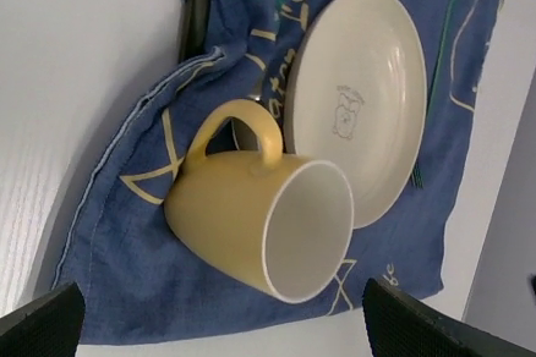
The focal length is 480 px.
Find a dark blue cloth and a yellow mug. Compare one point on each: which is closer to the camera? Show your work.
Dark blue cloth: at (147, 289), depth ≈ 30.9 cm
Yellow mug: at (267, 214), depth ≈ 23.3 cm
Comparison: 23.3 < 30.9
Closer to the camera: yellow mug
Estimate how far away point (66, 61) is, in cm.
25.2
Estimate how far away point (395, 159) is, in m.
0.465
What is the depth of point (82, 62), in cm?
25.9
